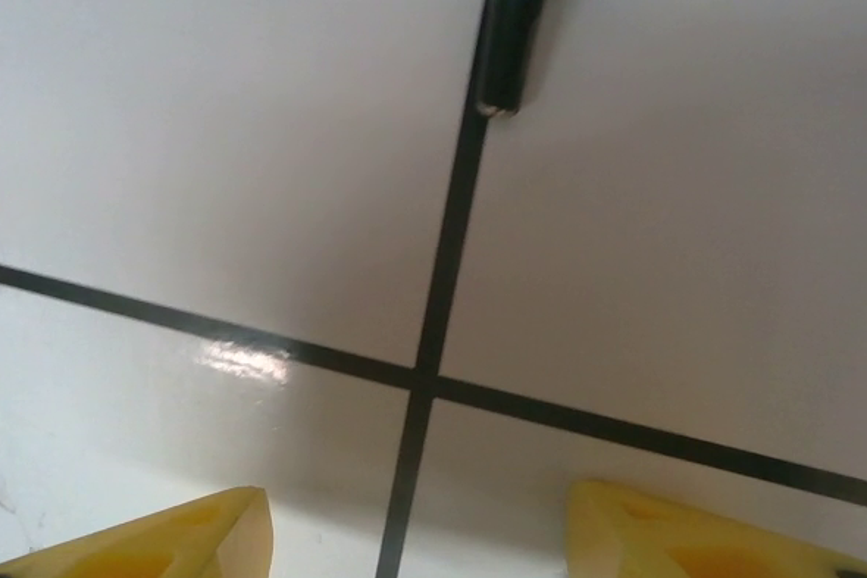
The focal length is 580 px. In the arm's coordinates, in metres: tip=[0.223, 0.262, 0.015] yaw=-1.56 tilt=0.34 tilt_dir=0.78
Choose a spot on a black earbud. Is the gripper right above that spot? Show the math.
Black earbud: pixel (510, 30)
Spot straight below the gripper: (423, 497)
Gap right in the picture ≈ 0.014 m
Gap up in the picture ≈ 0.071 m
Picture right, in the arm's axes = (cos(yaw), sin(yaw)) = (cos(-1.56), sin(-1.56)) = (0.011, -1.000)
Picture up, in the arm's axes = (-sin(yaw), cos(yaw)) = (1.000, 0.011)
Move = gap right × picture right + gap up × picture up = 0.014 × (0.011, -1.000) + 0.071 × (1.000, 0.011) = (0.071, -0.013) m
Goal = tip + move = (0.223, 0.262) + (0.071, -0.013) = (0.294, 0.249) m
Length of the move = √(0.071² + (-0.013)²) = 0.072 m
Lined up (within 0.02 m)? 0.072 ≥ 0.02, so no
